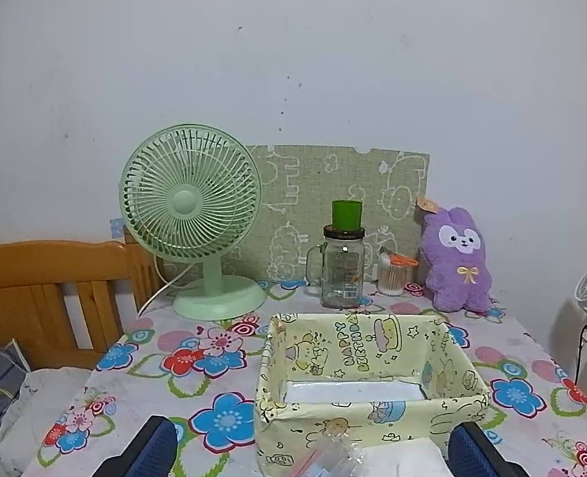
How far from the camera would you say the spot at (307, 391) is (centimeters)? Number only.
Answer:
38.3
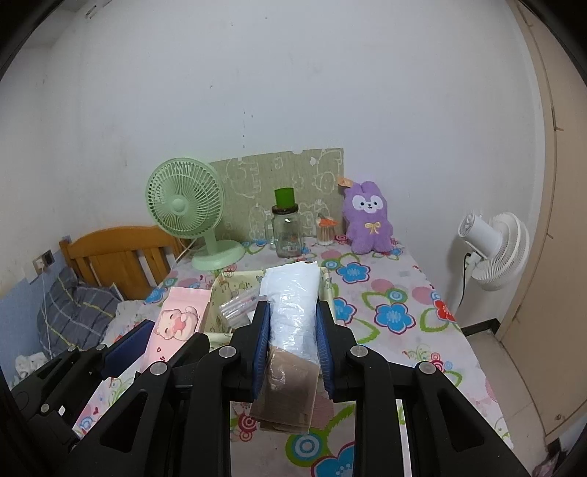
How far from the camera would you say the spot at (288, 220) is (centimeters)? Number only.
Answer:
58.9
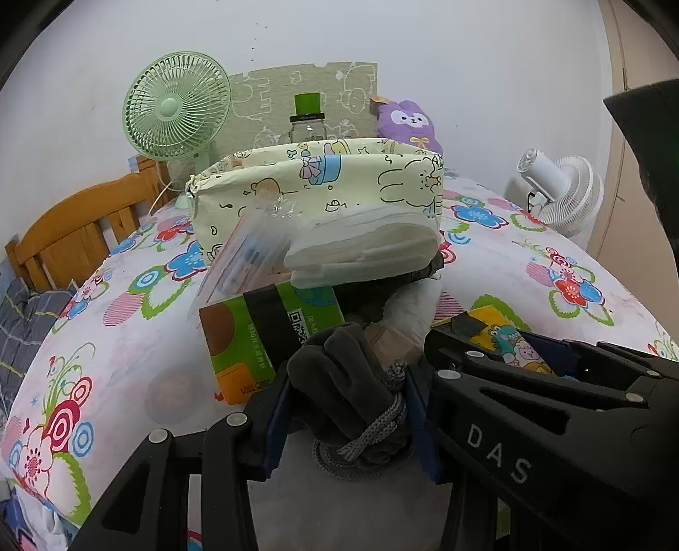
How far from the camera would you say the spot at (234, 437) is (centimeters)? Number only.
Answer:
6.1
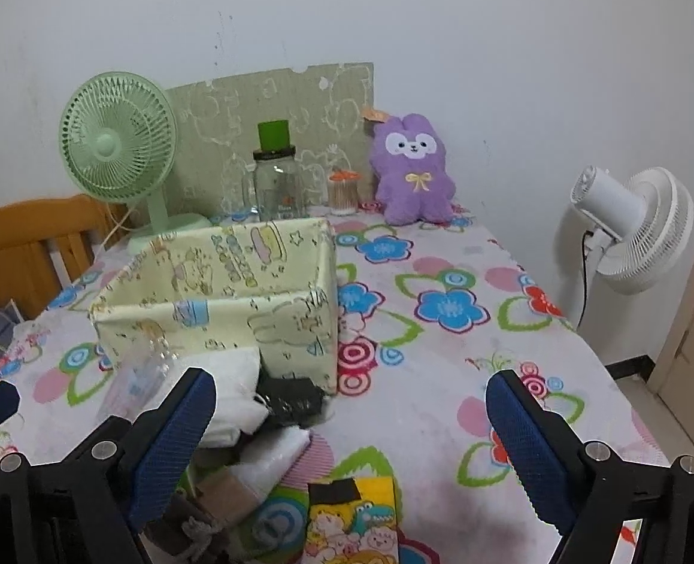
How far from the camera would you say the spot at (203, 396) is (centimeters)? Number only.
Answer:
10.3
